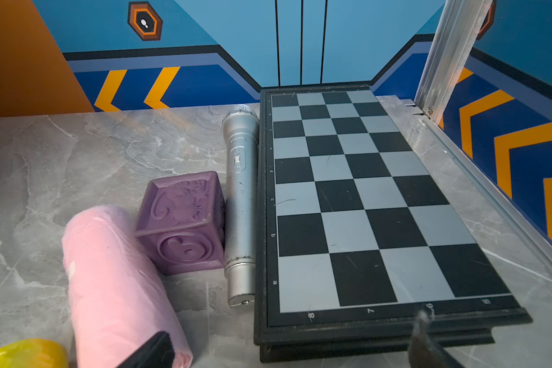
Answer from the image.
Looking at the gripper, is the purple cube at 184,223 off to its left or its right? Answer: Left
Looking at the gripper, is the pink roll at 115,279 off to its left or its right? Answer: Left
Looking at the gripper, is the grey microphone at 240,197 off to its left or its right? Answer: Left
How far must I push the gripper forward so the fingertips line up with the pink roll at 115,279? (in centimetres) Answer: 5.3 cm
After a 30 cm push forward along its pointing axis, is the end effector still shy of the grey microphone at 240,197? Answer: No
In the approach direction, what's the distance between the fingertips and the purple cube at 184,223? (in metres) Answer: 0.085 m
